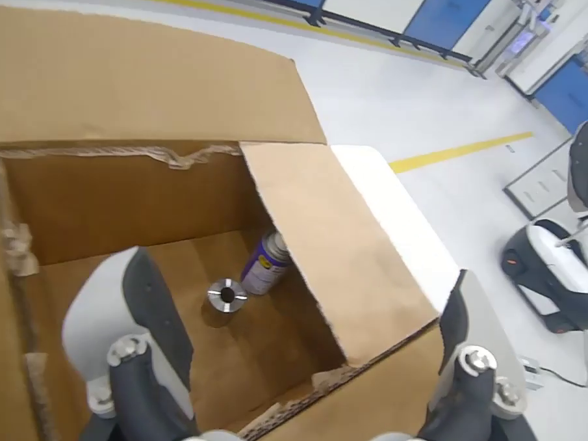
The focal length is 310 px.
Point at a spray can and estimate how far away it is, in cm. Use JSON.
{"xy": [269, 262], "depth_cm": 34.4}
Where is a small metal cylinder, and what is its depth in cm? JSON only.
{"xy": [226, 298], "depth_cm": 34.4}
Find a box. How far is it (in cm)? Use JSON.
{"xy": [174, 142], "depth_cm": 26.5}
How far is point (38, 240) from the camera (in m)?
0.274
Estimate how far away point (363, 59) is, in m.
2.542
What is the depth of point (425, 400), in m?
0.238
